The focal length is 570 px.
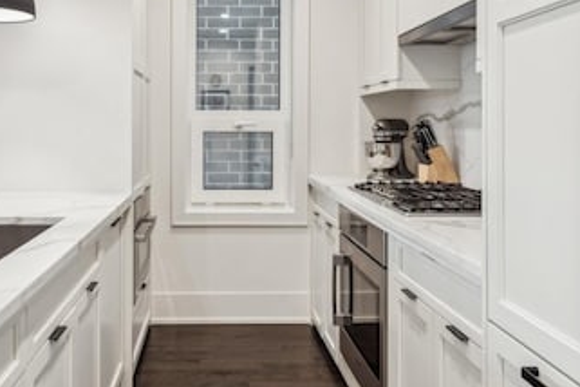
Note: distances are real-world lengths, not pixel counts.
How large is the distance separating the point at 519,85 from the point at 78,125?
6.96 ft

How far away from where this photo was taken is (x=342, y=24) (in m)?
3.63

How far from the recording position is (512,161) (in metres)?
1.23

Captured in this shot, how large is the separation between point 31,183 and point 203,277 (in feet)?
4.46

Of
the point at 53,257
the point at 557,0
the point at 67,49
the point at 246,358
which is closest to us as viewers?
the point at 557,0

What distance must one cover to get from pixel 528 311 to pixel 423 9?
1.71 m

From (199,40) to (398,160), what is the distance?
1.47 m

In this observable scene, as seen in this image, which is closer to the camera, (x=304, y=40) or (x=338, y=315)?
(x=338, y=315)

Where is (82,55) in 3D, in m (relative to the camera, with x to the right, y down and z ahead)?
(-1.02, -0.68, 2.67)

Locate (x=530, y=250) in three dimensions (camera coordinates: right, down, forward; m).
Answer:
(0.45, 0.10, 1.19)

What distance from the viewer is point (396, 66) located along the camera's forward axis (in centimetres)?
299

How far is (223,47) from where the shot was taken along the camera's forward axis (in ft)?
12.1

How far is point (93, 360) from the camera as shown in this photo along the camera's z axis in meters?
1.94

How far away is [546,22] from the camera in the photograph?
43.1 inches

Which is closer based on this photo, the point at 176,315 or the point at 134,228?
the point at 134,228

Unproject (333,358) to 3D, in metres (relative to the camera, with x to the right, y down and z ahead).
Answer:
(0.21, 0.86, 3.19)

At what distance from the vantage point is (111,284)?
235 cm

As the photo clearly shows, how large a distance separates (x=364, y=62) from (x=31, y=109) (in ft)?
6.51

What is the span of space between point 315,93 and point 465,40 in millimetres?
1056

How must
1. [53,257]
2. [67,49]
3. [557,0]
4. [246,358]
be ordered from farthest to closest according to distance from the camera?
[246,358] → [67,49] → [53,257] → [557,0]

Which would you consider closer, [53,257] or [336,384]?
[53,257]

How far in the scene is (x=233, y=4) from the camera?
12.1ft

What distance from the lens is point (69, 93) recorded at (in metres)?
2.68
